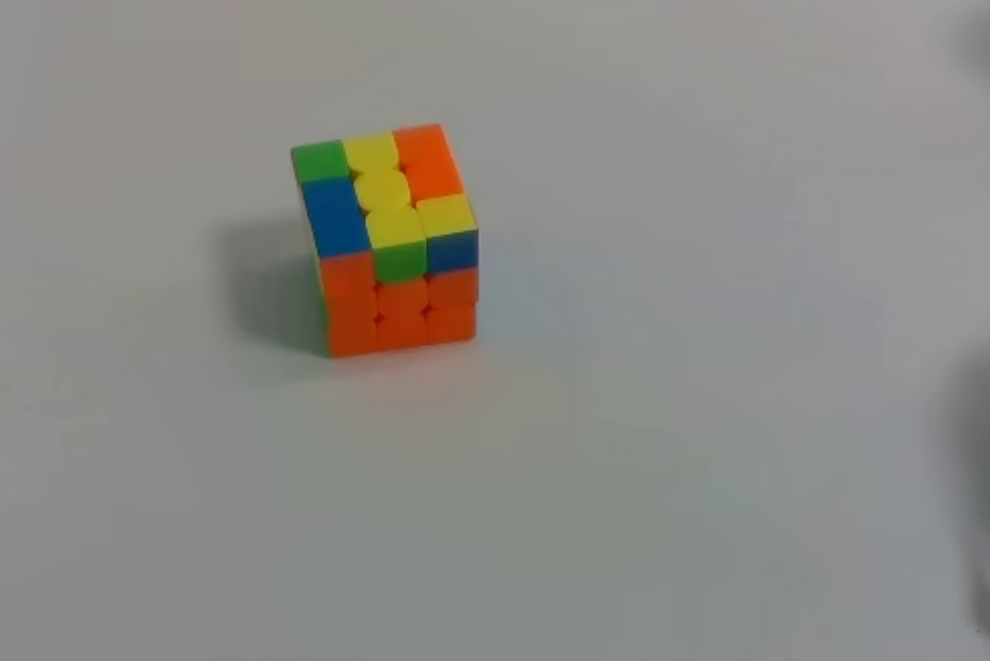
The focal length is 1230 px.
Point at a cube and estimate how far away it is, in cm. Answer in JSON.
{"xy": [390, 225], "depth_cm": 41.9}
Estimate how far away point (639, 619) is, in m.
0.40
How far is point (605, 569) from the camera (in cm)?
41.2
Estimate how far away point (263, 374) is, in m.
0.45
